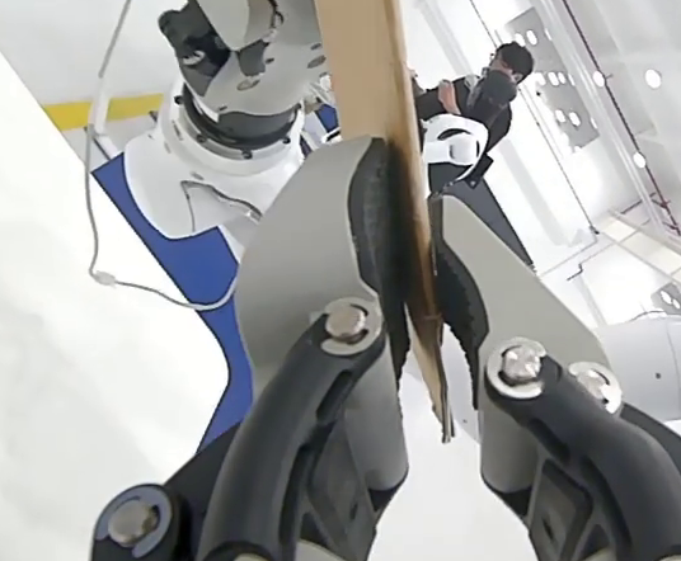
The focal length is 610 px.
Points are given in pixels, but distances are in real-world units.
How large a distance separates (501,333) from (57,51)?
9.045 ft

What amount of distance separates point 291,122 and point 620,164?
25.086 feet

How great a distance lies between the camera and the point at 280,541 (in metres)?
0.073

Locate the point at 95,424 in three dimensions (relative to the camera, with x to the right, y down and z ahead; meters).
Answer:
(-0.172, 0.101, 0.485)

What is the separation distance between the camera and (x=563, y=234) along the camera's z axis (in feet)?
23.799

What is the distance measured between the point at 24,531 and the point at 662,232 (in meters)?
7.839

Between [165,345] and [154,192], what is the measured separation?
0.257 metres

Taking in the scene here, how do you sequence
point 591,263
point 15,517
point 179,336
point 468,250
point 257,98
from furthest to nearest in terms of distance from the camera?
point 591,263
point 179,336
point 15,517
point 257,98
point 468,250

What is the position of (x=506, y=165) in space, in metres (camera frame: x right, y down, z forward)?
(1.999, -1.386, 7.142)

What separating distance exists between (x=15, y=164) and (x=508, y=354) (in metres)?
0.572

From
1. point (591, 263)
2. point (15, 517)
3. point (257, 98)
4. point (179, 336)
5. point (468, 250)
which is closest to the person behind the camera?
point (468, 250)

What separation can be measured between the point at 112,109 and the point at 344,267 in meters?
2.749

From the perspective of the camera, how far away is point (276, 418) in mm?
83

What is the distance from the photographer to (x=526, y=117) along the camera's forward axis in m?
7.027

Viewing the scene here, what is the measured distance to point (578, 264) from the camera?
7257 millimetres

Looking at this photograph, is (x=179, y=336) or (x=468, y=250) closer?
(x=468, y=250)

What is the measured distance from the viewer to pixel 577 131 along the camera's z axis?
22.952 ft

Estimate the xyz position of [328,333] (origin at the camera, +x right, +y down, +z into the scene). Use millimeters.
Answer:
(-2, 8, 93)

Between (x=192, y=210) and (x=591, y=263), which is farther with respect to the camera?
(x=591, y=263)

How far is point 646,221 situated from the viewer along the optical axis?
279.78 inches

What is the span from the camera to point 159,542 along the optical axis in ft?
0.256

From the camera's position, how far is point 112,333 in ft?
1.845
